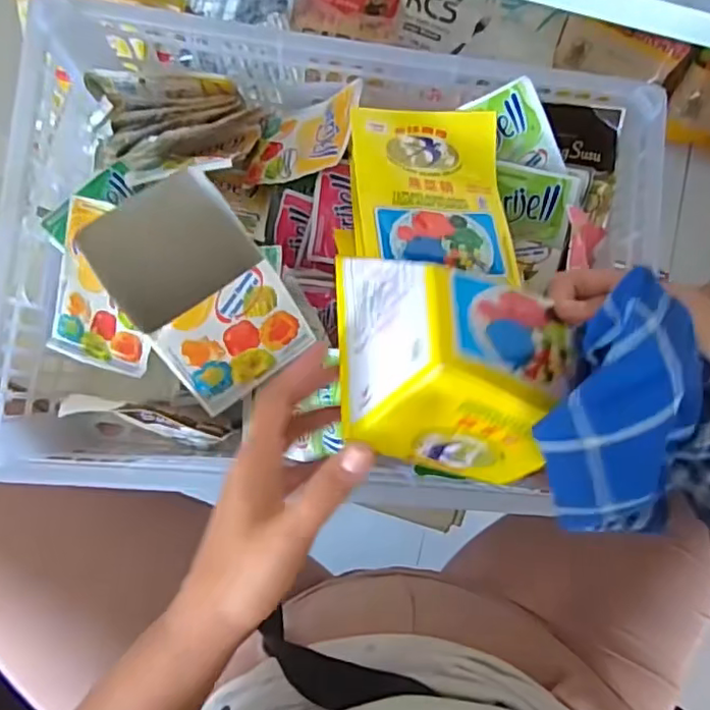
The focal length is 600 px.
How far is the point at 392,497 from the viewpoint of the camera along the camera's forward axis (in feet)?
1.826

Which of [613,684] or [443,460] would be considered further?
[613,684]

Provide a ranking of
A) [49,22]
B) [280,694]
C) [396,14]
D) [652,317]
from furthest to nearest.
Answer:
[396,14] → [49,22] → [280,694] → [652,317]

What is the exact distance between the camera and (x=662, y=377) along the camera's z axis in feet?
0.808

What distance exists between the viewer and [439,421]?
0.964 ft

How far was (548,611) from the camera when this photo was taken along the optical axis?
0.441 meters

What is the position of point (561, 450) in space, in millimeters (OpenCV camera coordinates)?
(97, 44, 274)

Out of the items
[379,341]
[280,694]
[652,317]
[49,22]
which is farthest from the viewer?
[49,22]

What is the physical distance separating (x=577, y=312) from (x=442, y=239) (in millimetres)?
101

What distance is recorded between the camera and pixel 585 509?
11.14 inches

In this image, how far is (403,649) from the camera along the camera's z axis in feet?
1.195

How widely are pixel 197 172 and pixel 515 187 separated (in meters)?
0.215

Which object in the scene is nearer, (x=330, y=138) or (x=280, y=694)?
(x=280, y=694)

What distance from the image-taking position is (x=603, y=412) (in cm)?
25.4

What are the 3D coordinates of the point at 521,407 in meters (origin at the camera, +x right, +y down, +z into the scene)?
(0.082, 0.025, 0.290)

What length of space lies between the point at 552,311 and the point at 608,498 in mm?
99

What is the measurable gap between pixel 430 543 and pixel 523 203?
599mm

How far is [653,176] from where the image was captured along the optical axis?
423 millimetres

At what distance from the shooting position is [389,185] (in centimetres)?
38.1

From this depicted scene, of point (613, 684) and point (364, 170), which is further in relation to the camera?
point (613, 684)

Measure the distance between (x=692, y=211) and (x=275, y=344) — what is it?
2.284 ft

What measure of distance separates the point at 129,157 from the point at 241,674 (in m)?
0.360

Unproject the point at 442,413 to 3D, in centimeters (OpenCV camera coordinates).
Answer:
(4.3, 2.7, 28.8)
